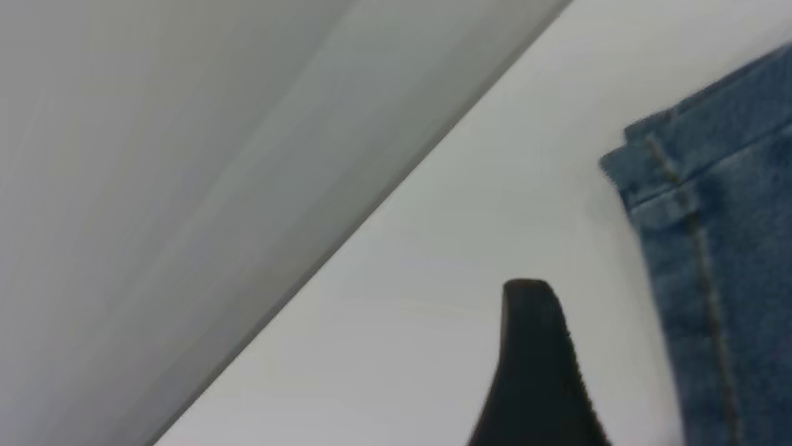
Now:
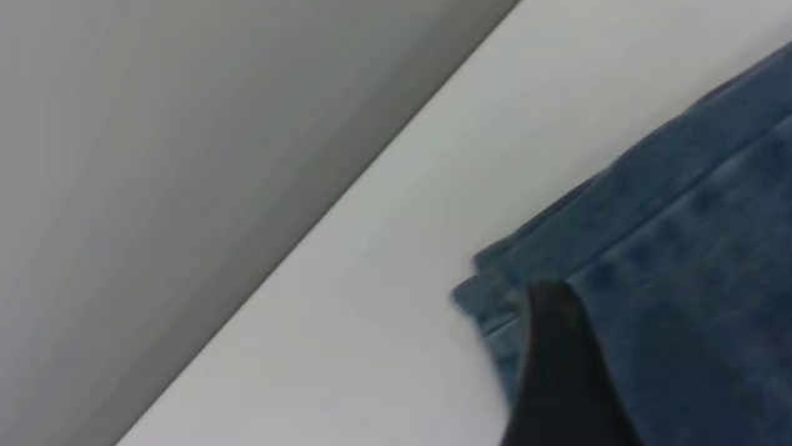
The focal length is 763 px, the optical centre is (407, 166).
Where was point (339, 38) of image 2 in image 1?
out of view
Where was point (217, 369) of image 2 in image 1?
[335, 290]
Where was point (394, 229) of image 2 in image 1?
[524, 147]
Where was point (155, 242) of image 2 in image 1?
[270, 163]
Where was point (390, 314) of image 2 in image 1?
[521, 235]
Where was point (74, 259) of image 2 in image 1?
[191, 178]
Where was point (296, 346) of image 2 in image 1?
[418, 268]
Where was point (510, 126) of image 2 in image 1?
[659, 35]
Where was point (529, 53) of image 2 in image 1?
out of view
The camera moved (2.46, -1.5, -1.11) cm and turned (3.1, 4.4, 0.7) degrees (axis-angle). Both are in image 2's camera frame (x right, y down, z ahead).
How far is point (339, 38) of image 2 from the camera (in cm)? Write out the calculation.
In image 1: out of view, so can't triangulate
Estimated depth ≈ 29.1 cm
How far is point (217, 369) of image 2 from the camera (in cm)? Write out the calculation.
In image 1: (335, 290)
Lens distortion: small
With the camera's turn undone = (335, 290) rotated by (-3.1, -4.4, -0.7) degrees = (276, 336)
Shift in x = 276 − 217 = 59 px
Pixels from centre = 276 − 407 = -131 px
Depth = (focal length × move right − pixels from centre × move ahead) / shift = (763 × 2.46 − (-131) × (-1.11)) / 59 = (1876.98 − 145.41) / 59 = 1731.57 / 59 = 29.3 cm
